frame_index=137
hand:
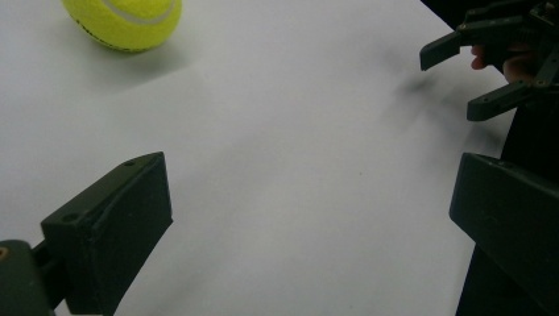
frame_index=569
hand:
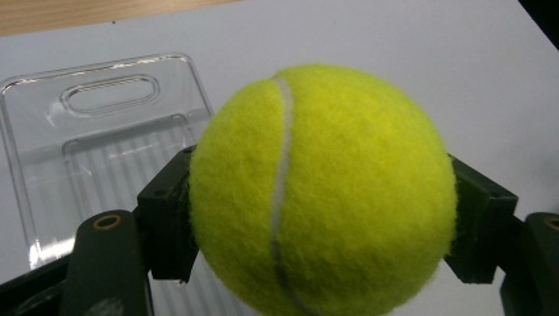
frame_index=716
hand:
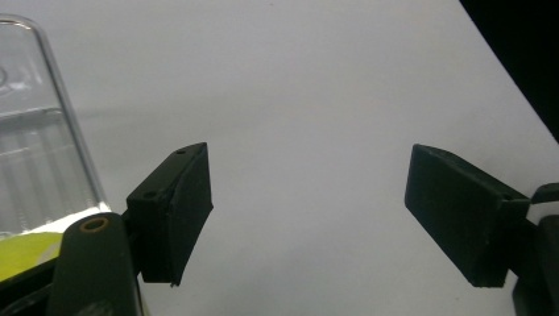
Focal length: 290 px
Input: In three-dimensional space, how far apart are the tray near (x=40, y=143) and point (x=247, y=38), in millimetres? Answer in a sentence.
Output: My estimate is 178 mm.
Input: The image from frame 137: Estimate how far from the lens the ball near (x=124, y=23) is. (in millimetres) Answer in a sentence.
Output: The ball near (x=124, y=23) sits about 158 mm away.
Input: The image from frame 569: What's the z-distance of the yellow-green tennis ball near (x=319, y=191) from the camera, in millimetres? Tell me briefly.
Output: Depth: 55 mm.
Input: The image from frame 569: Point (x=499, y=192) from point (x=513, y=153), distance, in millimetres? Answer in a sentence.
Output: It comes to 350 mm.
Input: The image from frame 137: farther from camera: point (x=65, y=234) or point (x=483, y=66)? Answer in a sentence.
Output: Point (x=483, y=66) is further away.
